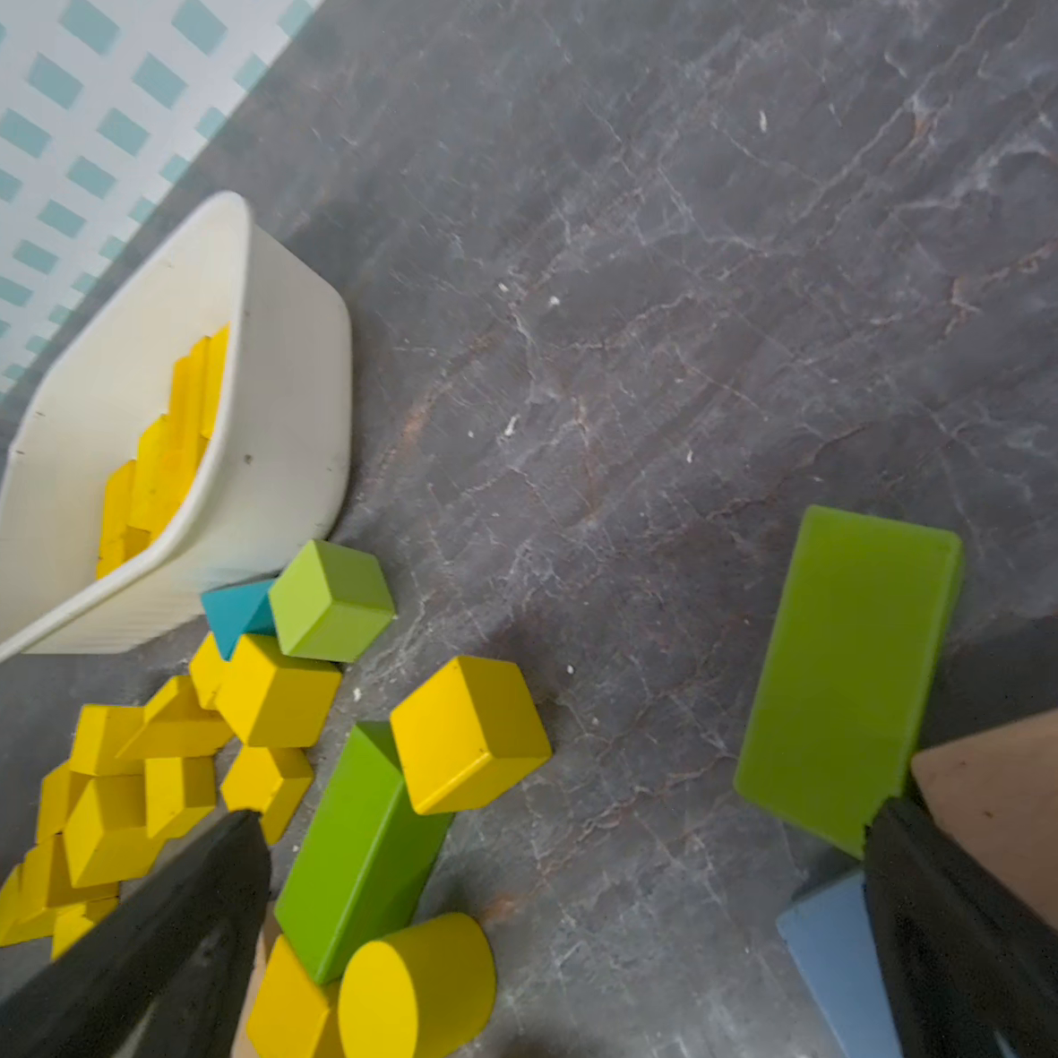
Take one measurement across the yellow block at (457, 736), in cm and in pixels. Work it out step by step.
Physical span ~ 4.0 cm
Opposite edges: (400, 759), (534, 706)
Span in the image = sqrt((534 - 400)**2 + (759 - 706)**2) = 144 px
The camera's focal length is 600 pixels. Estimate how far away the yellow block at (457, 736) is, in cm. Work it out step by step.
Depth = focal length * physical span / span in the image = 600 * 4.0 / 144 = 16.7 cm
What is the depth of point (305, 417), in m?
0.243
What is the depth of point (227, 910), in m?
0.084
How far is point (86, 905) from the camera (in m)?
0.288
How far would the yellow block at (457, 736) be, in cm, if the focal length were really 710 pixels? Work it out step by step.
Depth = focal length * physical span / span in the image = 710 * 4.0 / 144 = 19.7 cm
